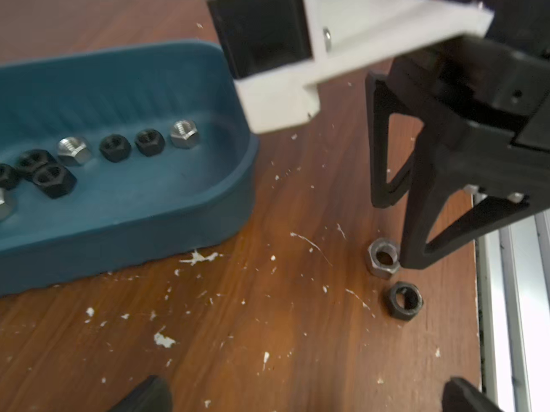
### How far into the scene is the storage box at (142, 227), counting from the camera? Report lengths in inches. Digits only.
6.7

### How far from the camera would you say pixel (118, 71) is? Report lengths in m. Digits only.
0.256

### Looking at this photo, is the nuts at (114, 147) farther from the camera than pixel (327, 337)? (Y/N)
Y.

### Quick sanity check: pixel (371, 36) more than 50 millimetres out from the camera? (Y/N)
Y.

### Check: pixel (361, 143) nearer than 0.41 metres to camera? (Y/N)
Y.

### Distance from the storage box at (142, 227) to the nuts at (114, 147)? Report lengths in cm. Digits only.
13.7

